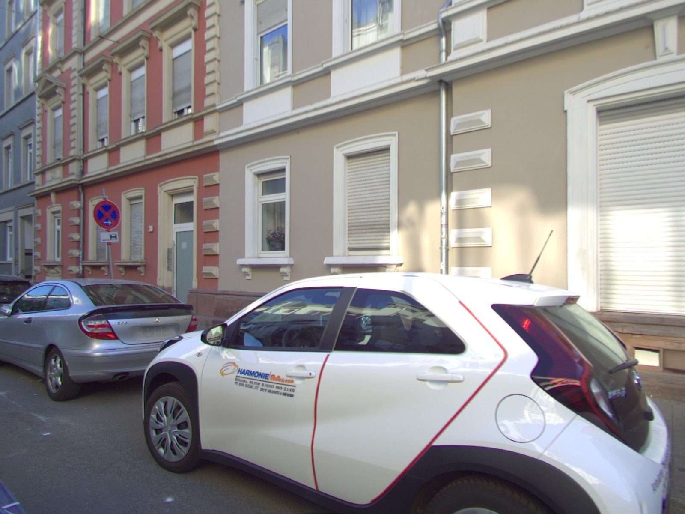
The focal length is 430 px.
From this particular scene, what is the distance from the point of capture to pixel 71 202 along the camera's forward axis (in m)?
14.2

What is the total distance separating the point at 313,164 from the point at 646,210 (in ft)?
16.8

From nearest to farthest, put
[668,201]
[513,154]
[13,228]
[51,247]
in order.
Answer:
[668,201], [513,154], [51,247], [13,228]

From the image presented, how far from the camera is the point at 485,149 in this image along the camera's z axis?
6.01 meters

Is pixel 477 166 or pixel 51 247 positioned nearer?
pixel 477 166

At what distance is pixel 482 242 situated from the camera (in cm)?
600

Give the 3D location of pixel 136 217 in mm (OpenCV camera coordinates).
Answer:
(-6069, -1138, 12207)

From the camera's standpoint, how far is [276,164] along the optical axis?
868 cm

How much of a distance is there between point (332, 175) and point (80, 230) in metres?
10.6

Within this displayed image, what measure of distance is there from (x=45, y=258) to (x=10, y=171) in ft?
22.7

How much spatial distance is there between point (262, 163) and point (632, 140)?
6.29 m

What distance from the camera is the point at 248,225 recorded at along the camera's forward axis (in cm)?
911

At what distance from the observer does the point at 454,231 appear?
6253mm

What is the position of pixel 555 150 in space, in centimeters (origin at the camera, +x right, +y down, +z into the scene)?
(266, -129, 552)

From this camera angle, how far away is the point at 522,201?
577cm

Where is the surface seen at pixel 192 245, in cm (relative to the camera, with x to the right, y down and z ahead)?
(-369, -28, 1030)

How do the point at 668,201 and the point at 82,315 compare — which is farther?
the point at 668,201

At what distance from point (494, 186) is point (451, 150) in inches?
38.5

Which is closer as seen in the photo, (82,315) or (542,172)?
(82,315)

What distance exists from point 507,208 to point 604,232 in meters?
1.14

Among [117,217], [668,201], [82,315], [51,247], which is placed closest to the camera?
[82,315]

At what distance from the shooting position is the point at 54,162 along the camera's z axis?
1548 centimetres

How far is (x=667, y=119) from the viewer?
5133mm
